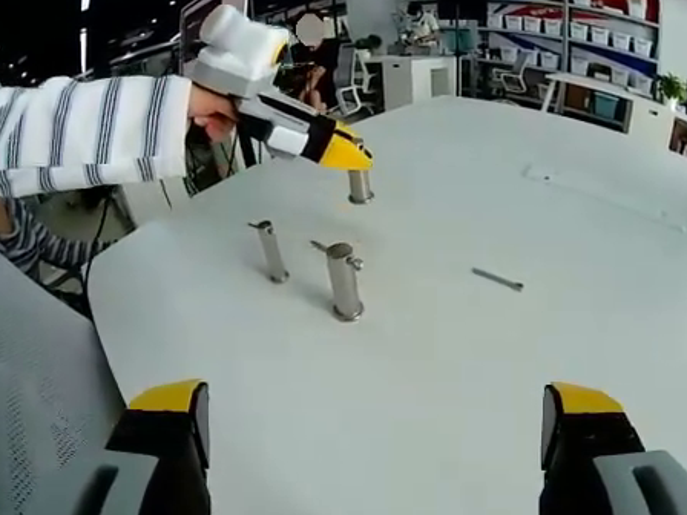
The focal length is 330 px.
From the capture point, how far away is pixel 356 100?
2425 millimetres

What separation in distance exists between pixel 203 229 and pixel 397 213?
0.264 m

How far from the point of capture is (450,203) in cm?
40.1

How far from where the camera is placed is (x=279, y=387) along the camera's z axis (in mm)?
221

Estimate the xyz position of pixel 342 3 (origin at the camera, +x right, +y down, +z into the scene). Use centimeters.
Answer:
(-8.1, -473.3, 472.0)

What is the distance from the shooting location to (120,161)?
0.234 metres

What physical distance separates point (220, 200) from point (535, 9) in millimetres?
5476

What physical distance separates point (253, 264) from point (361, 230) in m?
0.127

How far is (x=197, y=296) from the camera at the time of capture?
12.21 inches

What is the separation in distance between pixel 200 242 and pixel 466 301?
0.324 metres

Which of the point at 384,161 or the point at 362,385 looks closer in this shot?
the point at 362,385

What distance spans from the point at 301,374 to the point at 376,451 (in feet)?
0.265

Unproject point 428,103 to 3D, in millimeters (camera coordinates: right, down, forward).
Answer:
(264, -483, 913)

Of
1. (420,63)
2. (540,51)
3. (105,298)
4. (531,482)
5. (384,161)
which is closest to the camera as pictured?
(531,482)

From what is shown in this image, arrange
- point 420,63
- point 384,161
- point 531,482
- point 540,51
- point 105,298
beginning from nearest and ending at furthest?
point 531,482, point 105,298, point 384,161, point 420,63, point 540,51

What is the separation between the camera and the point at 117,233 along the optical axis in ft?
6.800

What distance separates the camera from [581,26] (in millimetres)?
2798

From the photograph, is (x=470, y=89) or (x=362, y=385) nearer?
(x=362, y=385)

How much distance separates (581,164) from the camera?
474mm

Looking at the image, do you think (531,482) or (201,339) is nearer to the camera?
(531,482)

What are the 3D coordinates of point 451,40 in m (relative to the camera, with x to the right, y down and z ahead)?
(1.362, -2.786, 3.328)

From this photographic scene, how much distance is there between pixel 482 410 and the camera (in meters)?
0.184

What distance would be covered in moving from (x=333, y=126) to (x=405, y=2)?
6008 mm
